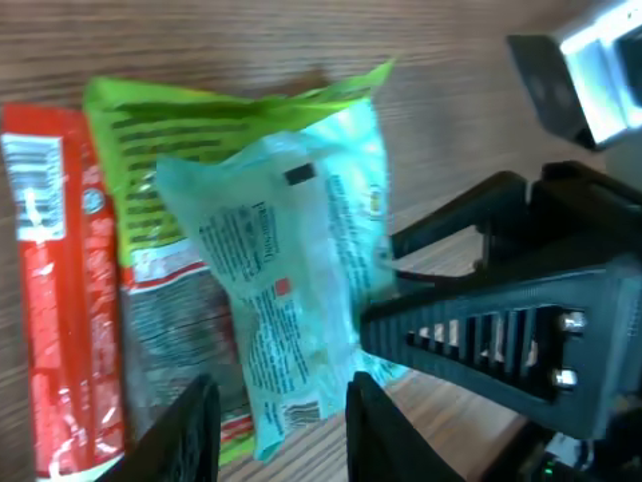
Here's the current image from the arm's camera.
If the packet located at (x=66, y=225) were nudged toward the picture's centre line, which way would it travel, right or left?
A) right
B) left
A
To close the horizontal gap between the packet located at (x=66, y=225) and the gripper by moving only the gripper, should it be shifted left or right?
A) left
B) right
A
